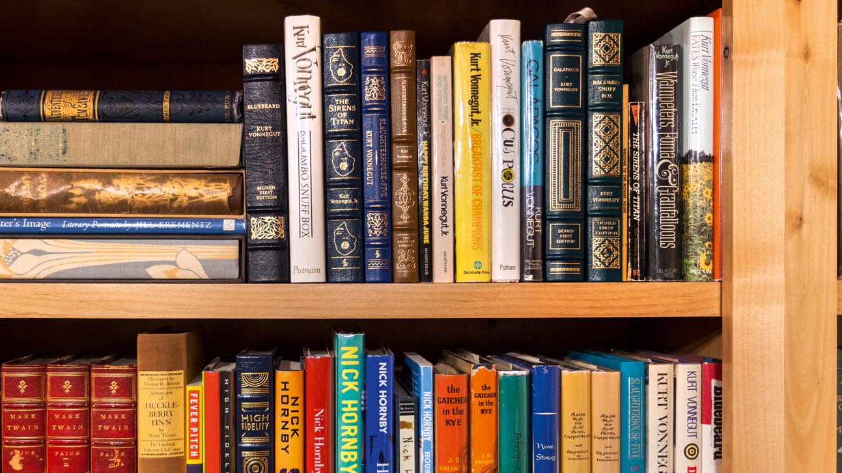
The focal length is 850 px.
Prompt: how far away is the hardcover book at column 99, row 144 from the camera in this shot
(in inches) Answer in a sentence.
Response: Its depth is about 30.1 inches.

Prompt: how far away is the blue leather book at column 604, row 149 from the camera in this shot
(in inches) Answer in a sentence.
Response: Its depth is about 29.0 inches.

Prompt: how far away is the wooden shelf at column 307, row 302 from the camera in this shot
(in inches) Answer in a sentence.
Response: Its depth is about 28.7 inches.

Prompt: how far away is the spot at column 624, row 438 from the camera in this shot
(in inches) Answer in a sentence.
Response: Its depth is about 29.2 inches.

Prompt: how far away is the spot at column 379, row 77 from the camera in this shot
(in inches) Answer in a sentence.
Response: Its depth is about 29.0 inches.

